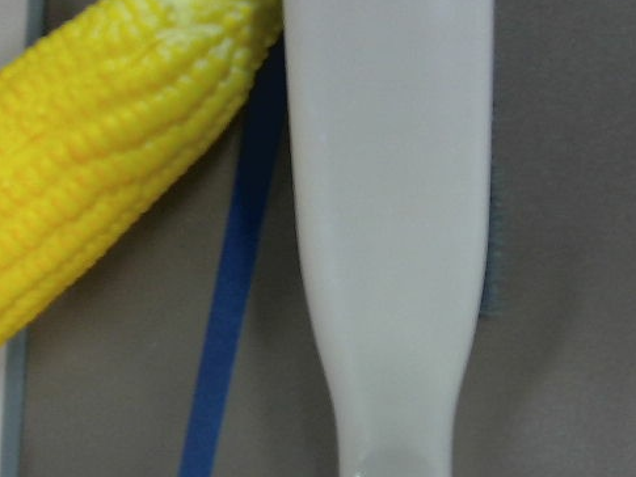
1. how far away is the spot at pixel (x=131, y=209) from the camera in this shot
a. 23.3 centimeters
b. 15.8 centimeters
b
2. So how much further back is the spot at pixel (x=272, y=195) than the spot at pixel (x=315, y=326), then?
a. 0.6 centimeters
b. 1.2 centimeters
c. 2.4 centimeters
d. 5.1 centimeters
d
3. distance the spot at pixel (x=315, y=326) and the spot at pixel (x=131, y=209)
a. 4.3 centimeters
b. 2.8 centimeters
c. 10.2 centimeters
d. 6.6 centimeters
d
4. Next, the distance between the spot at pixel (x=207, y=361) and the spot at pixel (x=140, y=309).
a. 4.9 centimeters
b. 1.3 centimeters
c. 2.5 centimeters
c
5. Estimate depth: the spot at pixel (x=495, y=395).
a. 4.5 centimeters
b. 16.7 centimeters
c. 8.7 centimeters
b
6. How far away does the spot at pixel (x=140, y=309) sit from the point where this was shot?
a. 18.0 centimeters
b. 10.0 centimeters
a
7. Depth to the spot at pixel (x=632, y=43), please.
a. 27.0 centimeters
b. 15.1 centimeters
b
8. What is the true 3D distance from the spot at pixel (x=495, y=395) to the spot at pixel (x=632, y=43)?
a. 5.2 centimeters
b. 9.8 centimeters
b
